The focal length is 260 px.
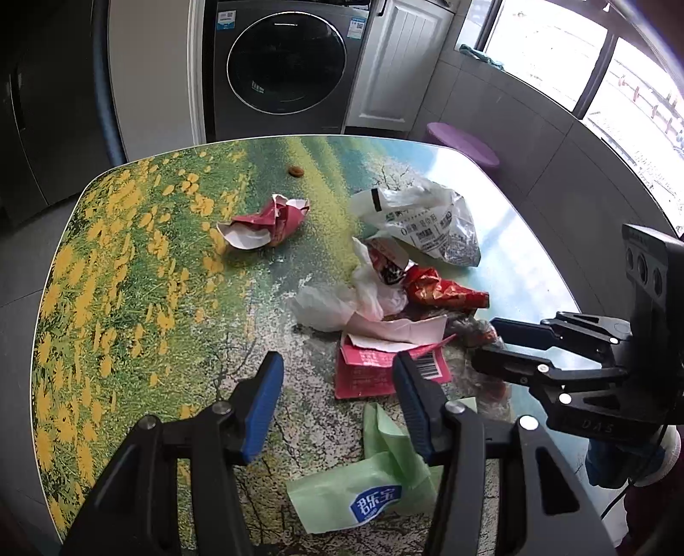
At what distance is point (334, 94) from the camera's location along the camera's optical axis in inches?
36.37

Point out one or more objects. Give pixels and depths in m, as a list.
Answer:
- large white printed bag (428, 223): 0.188 m
- green wrapper (364, 488): 0.086 m
- front-loading washing machine (284, 64): 0.734 m
- purple stool (464, 143): 0.763 m
- table (128, 265): 0.162 m
- crumpled red-and-white paper (265, 225): 0.174 m

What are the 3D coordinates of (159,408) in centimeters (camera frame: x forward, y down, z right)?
(11.8, 7.2, -10.7)

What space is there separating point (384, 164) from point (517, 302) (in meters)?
0.218

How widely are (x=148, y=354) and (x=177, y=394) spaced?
0.114 ft

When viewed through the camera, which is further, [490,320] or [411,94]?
[411,94]

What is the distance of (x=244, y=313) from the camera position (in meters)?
0.163

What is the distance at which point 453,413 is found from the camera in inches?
2.85

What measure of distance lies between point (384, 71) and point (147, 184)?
3.974 ft

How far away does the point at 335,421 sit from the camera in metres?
0.137

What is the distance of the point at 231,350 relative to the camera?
148 millimetres

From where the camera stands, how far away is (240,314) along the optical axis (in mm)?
162

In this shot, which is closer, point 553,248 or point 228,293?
point 228,293

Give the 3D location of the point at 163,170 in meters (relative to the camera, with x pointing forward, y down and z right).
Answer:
(0.228, -0.135, -0.200)

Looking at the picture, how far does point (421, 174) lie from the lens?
29.7 cm

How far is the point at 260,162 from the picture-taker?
253mm

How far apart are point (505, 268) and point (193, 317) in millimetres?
286

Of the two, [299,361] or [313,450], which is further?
[299,361]
